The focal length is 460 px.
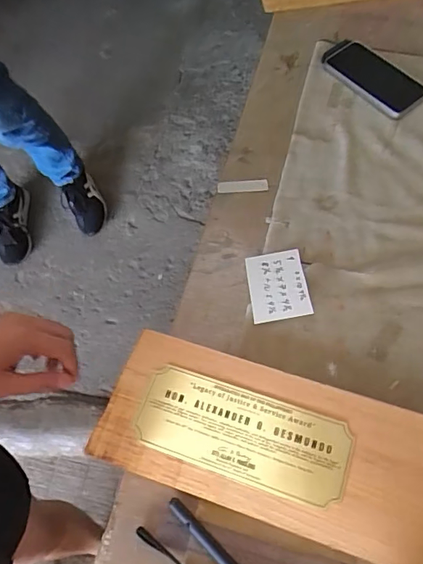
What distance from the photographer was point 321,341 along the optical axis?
1.759ft

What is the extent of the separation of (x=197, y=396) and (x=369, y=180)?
14.76 inches

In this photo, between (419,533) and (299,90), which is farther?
(299,90)

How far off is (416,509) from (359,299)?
0.23 meters

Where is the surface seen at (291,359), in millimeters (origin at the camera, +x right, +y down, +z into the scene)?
(92, 89, 529)

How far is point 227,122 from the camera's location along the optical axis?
5.412ft

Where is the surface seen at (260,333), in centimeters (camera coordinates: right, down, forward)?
(5.9, 6.1, 54.5)

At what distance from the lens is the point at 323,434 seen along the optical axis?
472 millimetres

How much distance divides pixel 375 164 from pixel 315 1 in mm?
376

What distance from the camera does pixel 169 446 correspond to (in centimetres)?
48.7

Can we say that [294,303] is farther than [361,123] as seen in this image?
No

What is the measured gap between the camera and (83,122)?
1846 millimetres

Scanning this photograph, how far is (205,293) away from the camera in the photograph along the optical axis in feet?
1.90

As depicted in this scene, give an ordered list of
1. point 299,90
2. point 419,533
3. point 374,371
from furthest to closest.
point 299,90, point 374,371, point 419,533

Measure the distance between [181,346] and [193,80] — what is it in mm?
1552

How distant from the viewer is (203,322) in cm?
56.2

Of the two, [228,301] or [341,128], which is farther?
[341,128]

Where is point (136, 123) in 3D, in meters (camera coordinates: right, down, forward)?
(-0.290, -0.620, 1.827)

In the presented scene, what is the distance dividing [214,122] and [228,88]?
7.88 inches

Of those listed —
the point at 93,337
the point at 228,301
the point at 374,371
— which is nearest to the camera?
the point at 374,371

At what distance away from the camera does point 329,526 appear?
440 millimetres

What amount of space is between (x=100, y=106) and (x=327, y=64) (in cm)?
131.4

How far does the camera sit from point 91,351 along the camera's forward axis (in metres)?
1.37
